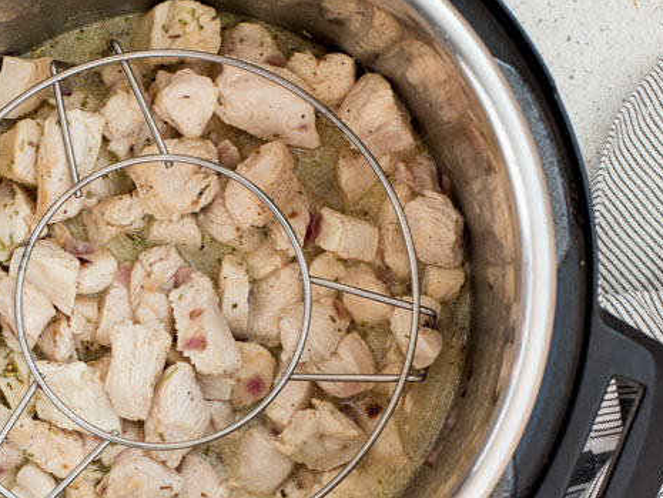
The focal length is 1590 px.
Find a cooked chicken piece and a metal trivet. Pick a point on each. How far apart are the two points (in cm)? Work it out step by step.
Cooked chicken piece: at (203, 327), depth ≈ 59.6 cm
Metal trivet: at (76, 191), depth ≈ 59.4 cm
Gap in the image plane ≈ 6.9 cm
Depth gap = 59.6 - 59.4 = 0.2 cm
Straight-line distance = √(gap in the image plane² + depth gap²) = √(6.9² + 0.2²) = 6.9 cm
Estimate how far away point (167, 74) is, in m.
0.60
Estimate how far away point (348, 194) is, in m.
0.61
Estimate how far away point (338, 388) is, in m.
0.61
